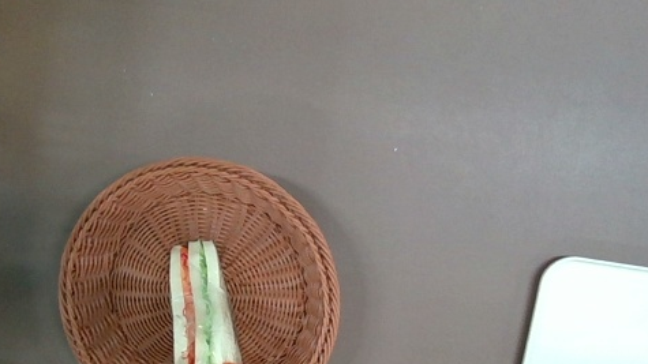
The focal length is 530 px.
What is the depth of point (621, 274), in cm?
56.2
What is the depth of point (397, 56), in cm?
54.4
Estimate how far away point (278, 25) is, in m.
0.547
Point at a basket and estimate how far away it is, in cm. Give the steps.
Location: (108, 307)
Edges: (59, 297), (339, 297)
Size in pixels = 339 - 59 = 280 px
Physical size ≈ 29.3 cm
Distance from the camera = focal length × physical size / size in pixels = 530 × 29.3 / 280 = 55.5 cm
